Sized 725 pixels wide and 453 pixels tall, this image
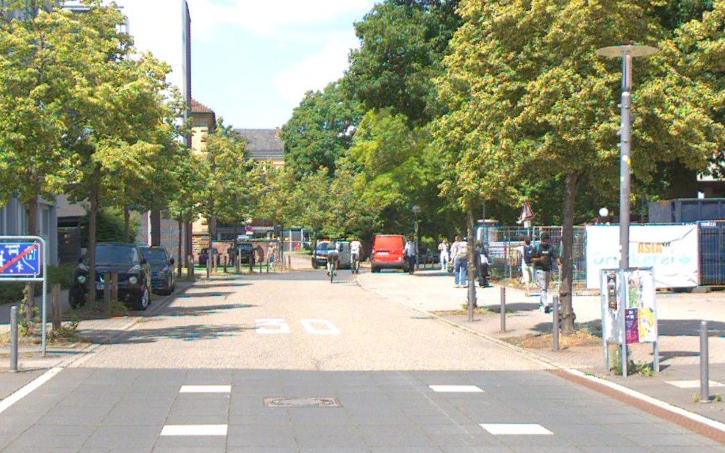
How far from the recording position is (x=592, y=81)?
17.8 m

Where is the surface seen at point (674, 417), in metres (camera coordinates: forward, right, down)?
(11.14, 2.95, 1.71)

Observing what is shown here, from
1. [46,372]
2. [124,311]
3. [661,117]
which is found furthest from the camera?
[124,311]

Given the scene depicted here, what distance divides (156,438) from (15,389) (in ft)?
11.9

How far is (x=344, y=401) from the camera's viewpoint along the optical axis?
39.9 ft

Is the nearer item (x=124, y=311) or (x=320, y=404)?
(x=320, y=404)

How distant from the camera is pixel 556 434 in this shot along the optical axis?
10.1 m

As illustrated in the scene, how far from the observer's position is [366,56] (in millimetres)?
47117

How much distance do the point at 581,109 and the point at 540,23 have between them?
2296 millimetres

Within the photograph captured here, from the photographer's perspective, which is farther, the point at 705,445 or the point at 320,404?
the point at 320,404

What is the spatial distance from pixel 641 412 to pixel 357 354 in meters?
6.33

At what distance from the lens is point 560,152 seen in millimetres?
18069

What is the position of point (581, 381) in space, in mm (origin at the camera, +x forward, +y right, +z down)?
(14228, 2633, 1774)

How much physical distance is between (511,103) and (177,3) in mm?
60646

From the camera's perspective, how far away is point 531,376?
1467 centimetres

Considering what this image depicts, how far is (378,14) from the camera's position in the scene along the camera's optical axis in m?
47.6

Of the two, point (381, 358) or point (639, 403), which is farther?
point (381, 358)

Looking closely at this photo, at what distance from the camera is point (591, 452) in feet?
30.0

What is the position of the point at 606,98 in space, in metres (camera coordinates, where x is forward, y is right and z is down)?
(17.95, 3.68, -1.85)

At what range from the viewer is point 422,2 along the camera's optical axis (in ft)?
154

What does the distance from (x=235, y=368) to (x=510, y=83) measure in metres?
6.48

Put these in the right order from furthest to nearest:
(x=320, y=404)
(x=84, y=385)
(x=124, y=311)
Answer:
(x=124, y=311) → (x=84, y=385) → (x=320, y=404)

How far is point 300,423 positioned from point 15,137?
843 centimetres
